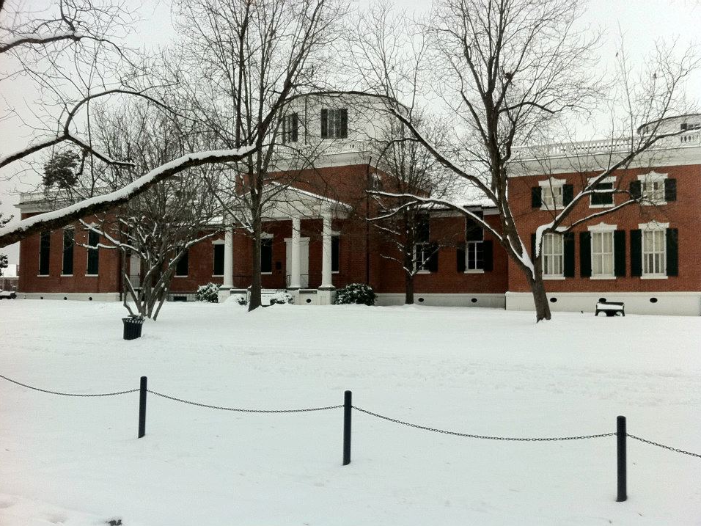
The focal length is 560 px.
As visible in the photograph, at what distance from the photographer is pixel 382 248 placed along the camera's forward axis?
106ft

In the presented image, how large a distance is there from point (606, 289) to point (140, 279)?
26829mm

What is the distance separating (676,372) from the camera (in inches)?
428

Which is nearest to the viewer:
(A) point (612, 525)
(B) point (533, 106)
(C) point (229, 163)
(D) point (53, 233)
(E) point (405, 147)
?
(A) point (612, 525)

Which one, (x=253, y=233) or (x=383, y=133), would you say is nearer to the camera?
(x=253, y=233)

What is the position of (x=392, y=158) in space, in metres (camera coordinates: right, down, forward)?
(2.18, -5.38, 28.77)

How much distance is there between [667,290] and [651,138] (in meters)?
10.3

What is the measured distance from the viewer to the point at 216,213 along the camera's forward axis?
2269 cm

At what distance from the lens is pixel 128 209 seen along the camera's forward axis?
1866 cm

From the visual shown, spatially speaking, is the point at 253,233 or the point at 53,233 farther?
the point at 53,233

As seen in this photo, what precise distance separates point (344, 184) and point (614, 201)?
43.4ft

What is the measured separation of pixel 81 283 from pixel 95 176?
1713 centimetres

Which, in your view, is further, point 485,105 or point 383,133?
point 383,133

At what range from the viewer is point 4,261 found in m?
45.6

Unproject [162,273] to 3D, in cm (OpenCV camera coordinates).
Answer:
(-751, 41, 2220)

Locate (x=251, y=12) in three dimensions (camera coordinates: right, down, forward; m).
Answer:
(-3.73, -9.45, 21.02)

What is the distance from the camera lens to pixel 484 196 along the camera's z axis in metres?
32.2

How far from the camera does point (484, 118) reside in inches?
826

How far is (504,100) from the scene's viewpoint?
19.5 m

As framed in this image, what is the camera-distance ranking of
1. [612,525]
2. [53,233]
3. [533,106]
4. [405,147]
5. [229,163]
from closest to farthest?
1. [612,525]
2. [533,106]
3. [229,163]
4. [405,147]
5. [53,233]

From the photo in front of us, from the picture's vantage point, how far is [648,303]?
26.6m

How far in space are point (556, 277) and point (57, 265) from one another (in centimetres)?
3208

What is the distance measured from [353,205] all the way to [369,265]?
7536 millimetres
